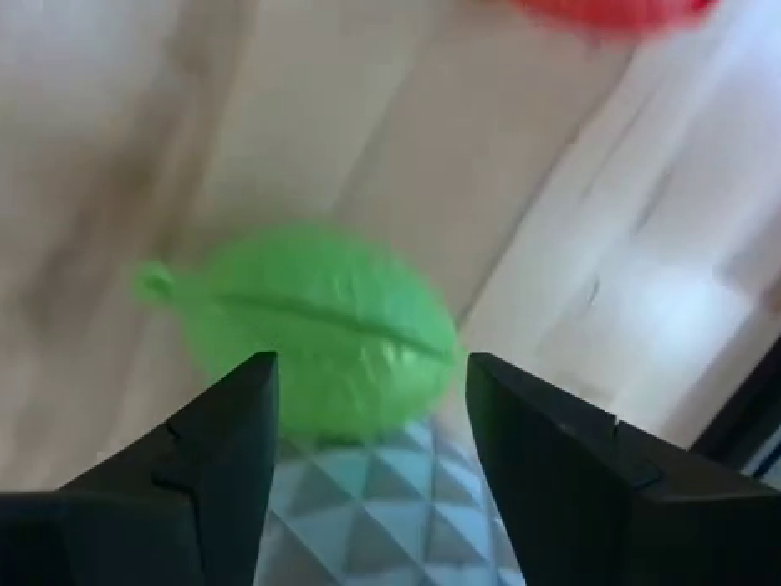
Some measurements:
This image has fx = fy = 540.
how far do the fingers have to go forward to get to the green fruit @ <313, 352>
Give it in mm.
14 mm.
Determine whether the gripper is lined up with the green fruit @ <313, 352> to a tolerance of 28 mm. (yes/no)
Yes.
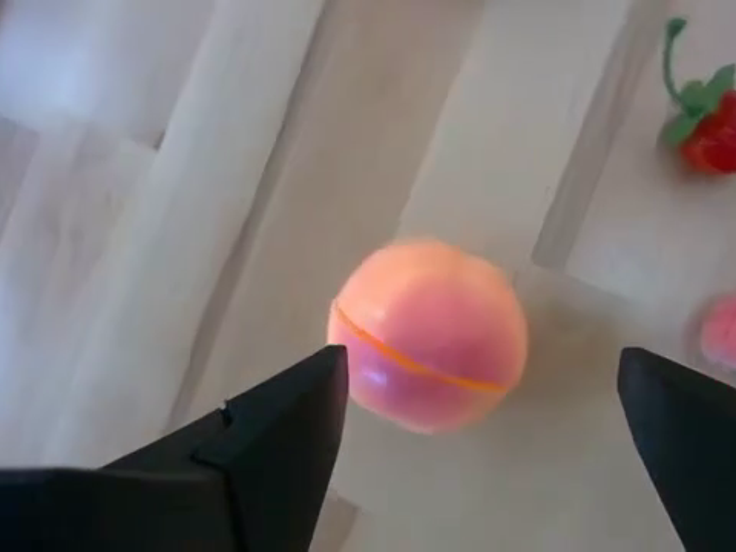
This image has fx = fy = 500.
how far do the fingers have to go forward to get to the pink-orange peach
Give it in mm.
21 mm.
